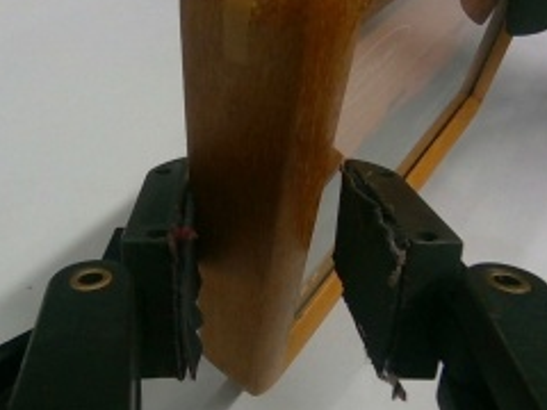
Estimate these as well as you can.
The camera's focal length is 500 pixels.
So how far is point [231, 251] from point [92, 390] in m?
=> 0.045 m
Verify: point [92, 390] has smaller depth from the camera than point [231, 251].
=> Yes
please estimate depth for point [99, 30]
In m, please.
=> 0.265 m
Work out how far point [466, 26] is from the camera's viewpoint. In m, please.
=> 0.165 m
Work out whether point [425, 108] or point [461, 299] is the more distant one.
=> Point [425, 108]
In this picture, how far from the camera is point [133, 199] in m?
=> 0.194 m
